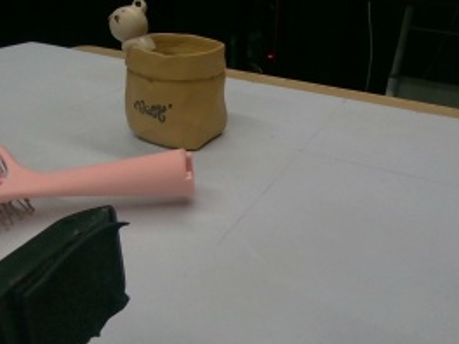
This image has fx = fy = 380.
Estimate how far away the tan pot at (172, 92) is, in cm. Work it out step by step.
Physical span ≈ 7.8 cm
Opposite edges: (125, 93), (222, 90)
Apparent span = √((222 − 125)² + (93 − 90)²) = 97 px
Distance = focal length × physical span ÷ apparent span = 380 × 7.8 ÷ 97 = 30.6 cm
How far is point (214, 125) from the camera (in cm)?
31.5
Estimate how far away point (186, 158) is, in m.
0.234
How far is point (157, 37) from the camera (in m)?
0.312
